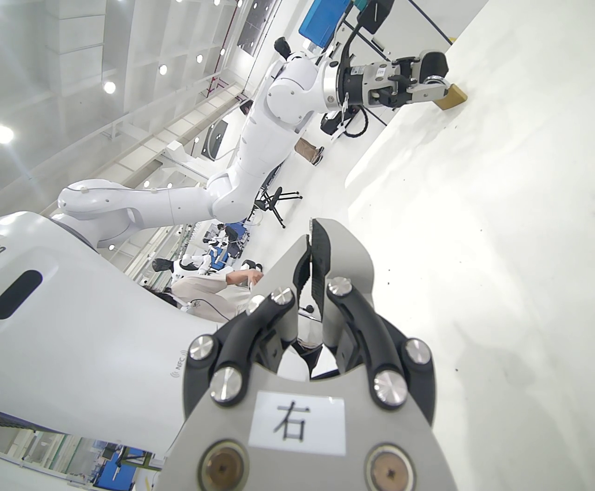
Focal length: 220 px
> Looking at this photo, what's the depth of the spot at (527, 196)? Roughly is fine. Reply in plain English.
18 cm, roughly.
> Depth of the spot at (487, 173) from the viewer? Roughly is fine. Reply in plain English.
23 cm.
> I want to know how far the spot at (543, 141) is from the camera. Roughly is fine. Reply in plain English.
Roughly 19 cm.
> Depth estimate for the spot at (522, 449), please. Roughly is fine. Reply in plain English.
Approximately 12 cm.
> If you measured straight from the spot at (201, 121) to the spot at (487, 173) with a ruler, what would you get? Roughly is fine. Reply in plain English.
My estimate is 596 cm.
> Given the spot at (227, 11) and the spot at (116, 20), return the one farther from the camera. Reply in plain English.
The spot at (227, 11) is further.
> Is the spot at (201, 121) at less than 1000 cm from the camera?
Yes.
> How far would I have to move to get from the spot at (227, 11) to the spot at (116, 20) in a straight line? Roughly is fine. Reply in plain English.
Somewhere around 266 cm.
